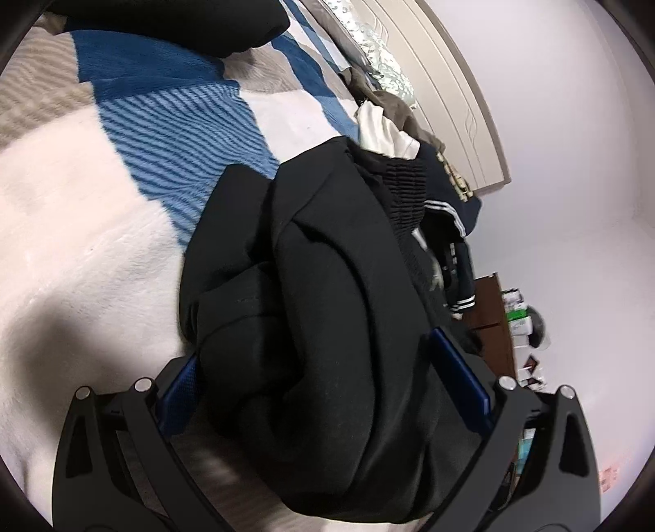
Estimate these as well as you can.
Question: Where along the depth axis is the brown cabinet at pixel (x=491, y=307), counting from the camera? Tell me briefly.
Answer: Roughly 45.1 in.

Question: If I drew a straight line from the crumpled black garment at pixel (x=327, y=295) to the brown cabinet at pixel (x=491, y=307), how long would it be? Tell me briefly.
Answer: 55.0 in or so.

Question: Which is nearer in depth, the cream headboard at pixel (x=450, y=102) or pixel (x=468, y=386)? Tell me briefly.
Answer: Pixel (x=468, y=386), it seems.

